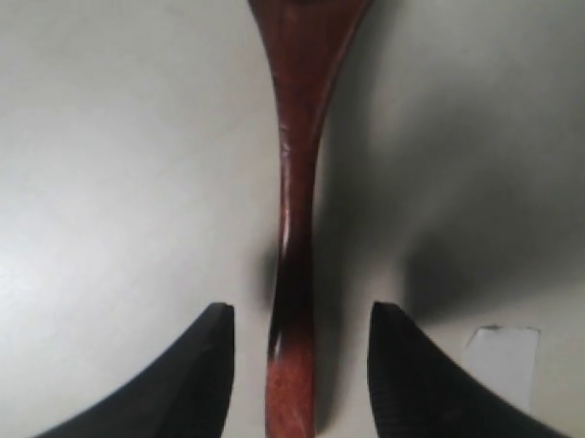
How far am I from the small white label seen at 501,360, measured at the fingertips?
roughly 58mm

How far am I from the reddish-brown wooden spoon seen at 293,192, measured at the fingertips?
roughly 38mm

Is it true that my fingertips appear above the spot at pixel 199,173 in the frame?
no

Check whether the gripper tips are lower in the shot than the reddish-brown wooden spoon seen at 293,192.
yes

